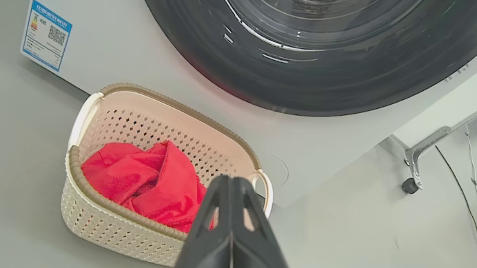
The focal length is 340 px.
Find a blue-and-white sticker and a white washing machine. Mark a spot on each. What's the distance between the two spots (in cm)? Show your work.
Blue-and-white sticker: at (47, 31), depth ≈ 51.0 cm
White washing machine: at (296, 7), depth ≈ 46.3 cm
Gap across the image ≈ 36.7 cm
Depth gap = 51.0 − 46.3 = 4.7 cm
Straight-line distance = √(gap across the image² + depth gap²) = √(36.7² + 4.7²) = 37.0 cm
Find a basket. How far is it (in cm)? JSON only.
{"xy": [130, 115], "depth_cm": 51.5}
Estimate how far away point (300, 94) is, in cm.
45.2
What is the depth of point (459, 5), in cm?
37.1
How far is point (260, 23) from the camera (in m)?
0.455
